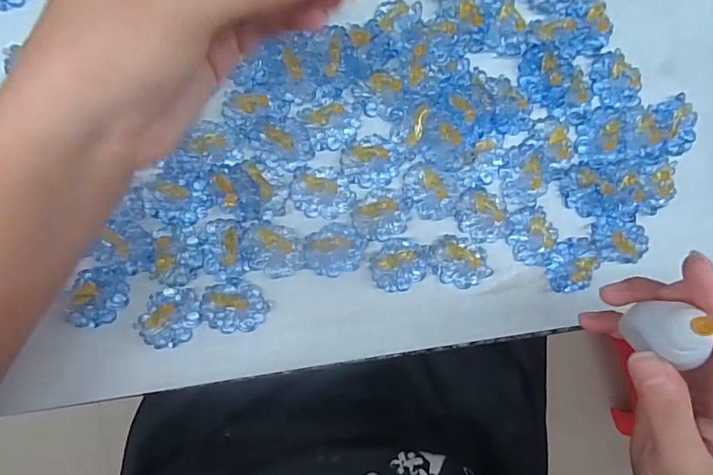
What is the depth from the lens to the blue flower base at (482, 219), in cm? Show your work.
Opposite edges: (479, 189), (479, 243)
Physical size across the line of sight ~ 3.3 cm
Apparent size = 243 - 189 = 54 px
Focal length ~ 470 px
Distance = focal length * physical size / apparent size = 470 * 3.3 / 54 = 28.7 cm
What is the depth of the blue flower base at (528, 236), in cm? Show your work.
Opposite edges: (531, 206), (531, 265)
Physical size across the line of sight ~ 3.7 cm
Apparent size = 265 - 206 = 59 px
Distance = focal length * physical size / apparent size = 470 * 3.7 / 59 = 29.5 cm
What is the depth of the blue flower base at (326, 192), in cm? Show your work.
Opposite edges: (288, 199), (356, 199)
Physical size across the line of sight ~ 4.1 cm
Apparent size = 356 - 288 = 68 px
Distance = focal length * physical size / apparent size = 470 * 4.1 / 68 = 28.3 cm
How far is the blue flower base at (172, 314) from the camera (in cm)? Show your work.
Opposite edges: (138, 318), (200, 318)
Physical size across the line of sight ~ 3.6 cm
Apparent size = 200 - 138 = 62 px
Distance = focal length * physical size / apparent size = 470 * 3.6 / 62 = 27.3 cm
